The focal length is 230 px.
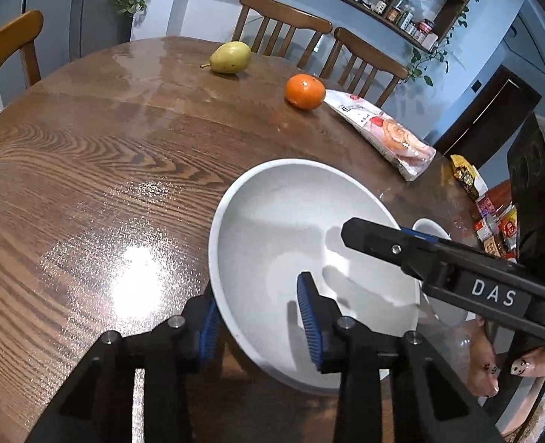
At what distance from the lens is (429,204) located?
0.333 m

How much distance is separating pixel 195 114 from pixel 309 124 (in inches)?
6.28

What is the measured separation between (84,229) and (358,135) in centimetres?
38.6

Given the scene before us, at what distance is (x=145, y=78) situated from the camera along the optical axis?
0.240 m

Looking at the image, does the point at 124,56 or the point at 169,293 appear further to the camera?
the point at 124,56

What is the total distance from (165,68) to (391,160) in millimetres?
382

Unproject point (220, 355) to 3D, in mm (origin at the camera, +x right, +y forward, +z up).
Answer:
(-31, 122, -82)

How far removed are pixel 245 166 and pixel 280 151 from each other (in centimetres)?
5.3

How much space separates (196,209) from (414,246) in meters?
0.147

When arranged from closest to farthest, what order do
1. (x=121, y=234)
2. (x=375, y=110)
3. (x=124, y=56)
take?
1. (x=121, y=234)
2. (x=124, y=56)
3. (x=375, y=110)

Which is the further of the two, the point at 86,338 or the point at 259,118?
the point at 259,118

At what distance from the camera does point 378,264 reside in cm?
15.8

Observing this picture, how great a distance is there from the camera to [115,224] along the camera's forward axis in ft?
0.451

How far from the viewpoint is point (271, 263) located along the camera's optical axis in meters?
0.158

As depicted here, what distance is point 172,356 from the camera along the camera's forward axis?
6.0 cm

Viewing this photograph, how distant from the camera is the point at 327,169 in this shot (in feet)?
0.513

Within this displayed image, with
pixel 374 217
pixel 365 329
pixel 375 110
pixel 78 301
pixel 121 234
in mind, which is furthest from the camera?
pixel 375 110

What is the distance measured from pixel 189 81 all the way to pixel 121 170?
0.612ft

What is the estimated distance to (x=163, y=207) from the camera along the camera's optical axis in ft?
0.524

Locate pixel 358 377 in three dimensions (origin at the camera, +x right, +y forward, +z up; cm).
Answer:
(2.6, 5.3, -4.6)

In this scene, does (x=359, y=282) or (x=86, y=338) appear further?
(x=359, y=282)

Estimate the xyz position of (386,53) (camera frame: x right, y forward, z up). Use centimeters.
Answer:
(63.6, 90.6, 92.2)

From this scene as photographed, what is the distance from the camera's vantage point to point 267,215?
0.150m
